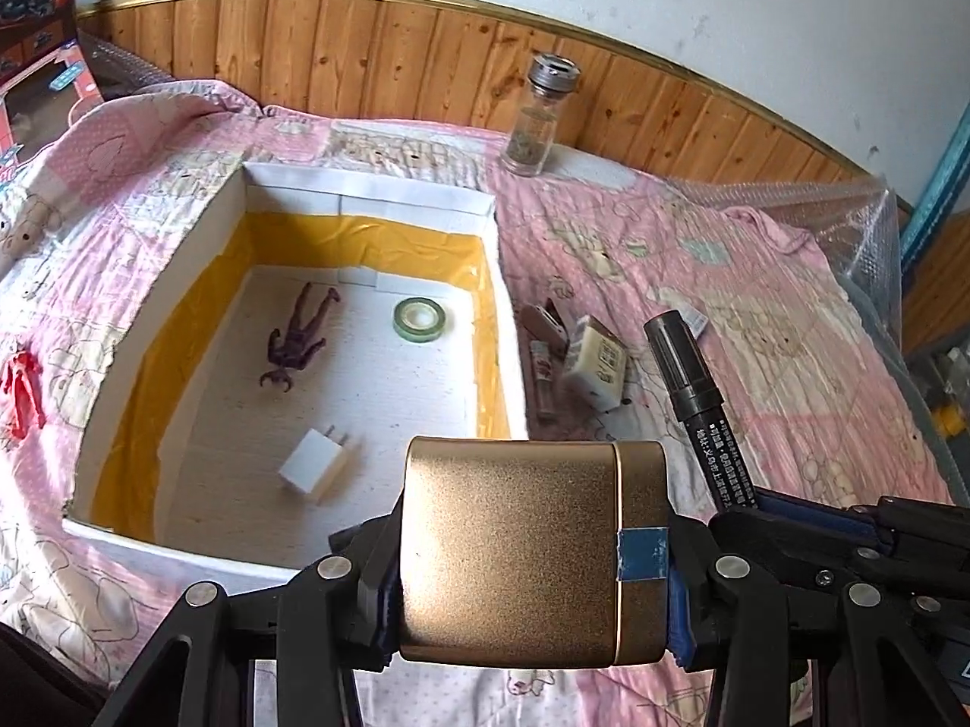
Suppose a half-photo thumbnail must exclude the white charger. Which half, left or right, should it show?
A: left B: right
B

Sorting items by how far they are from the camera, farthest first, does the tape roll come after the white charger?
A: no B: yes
A

